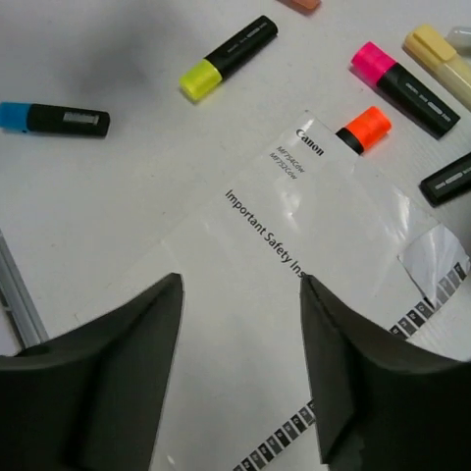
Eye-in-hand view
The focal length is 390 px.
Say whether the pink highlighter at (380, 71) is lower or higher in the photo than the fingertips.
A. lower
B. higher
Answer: B
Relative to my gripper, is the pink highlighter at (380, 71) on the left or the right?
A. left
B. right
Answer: B
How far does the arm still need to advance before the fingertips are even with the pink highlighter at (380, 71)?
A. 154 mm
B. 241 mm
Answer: B
